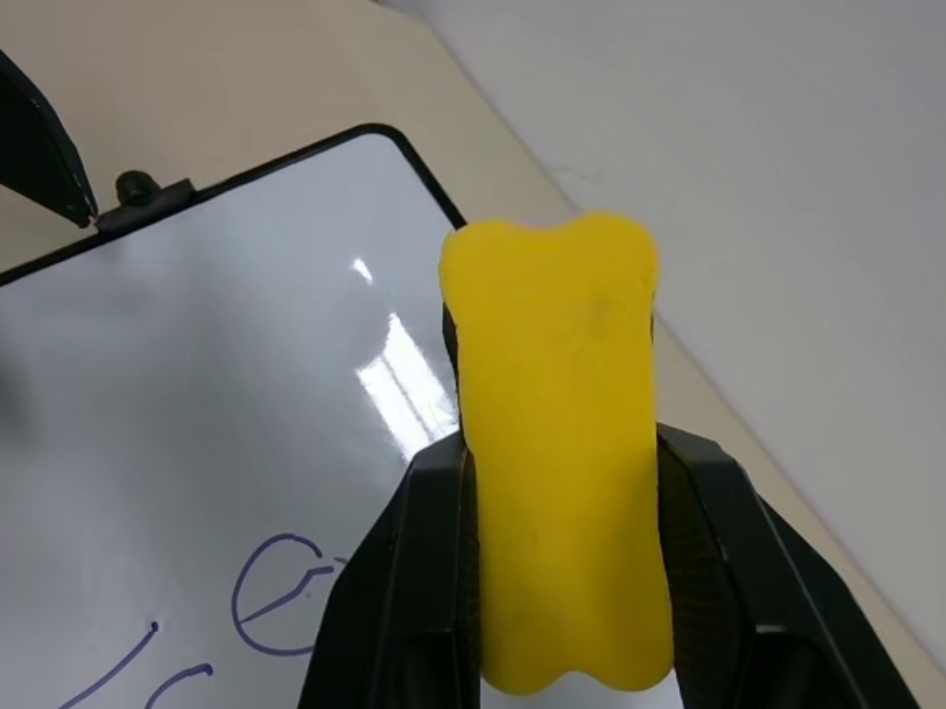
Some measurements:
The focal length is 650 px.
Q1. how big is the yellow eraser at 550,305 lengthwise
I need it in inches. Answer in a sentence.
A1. End to end, the yellow eraser at 550,305 spans about 2.4 inches.

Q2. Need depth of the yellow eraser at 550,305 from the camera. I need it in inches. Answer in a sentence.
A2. Looking through the camera, the yellow eraser at 550,305 is about 3.7 inches away.

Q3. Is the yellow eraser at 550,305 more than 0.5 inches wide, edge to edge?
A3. yes

